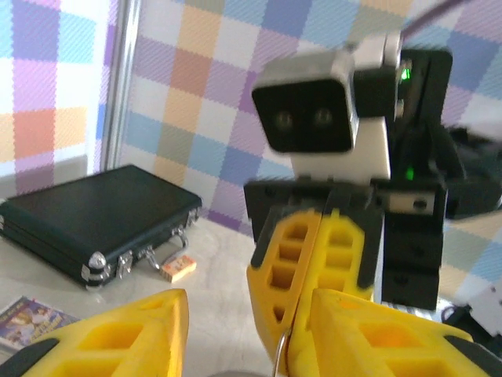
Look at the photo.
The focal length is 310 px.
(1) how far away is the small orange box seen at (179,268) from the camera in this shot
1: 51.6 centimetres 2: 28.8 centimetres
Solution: 1: 51.6 centimetres
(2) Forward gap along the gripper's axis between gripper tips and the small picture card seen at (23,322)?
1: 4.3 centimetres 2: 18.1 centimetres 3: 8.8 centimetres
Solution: 2: 18.1 centimetres
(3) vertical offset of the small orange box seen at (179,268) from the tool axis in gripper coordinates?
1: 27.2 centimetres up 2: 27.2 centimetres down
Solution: 2: 27.2 centimetres down
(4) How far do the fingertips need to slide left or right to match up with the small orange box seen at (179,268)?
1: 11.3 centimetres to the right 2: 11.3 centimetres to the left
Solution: 2: 11.3 centimetres to the left
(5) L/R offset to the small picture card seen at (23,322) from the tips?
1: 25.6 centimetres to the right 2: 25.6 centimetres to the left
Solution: 2: 25.6 centimetres to the left
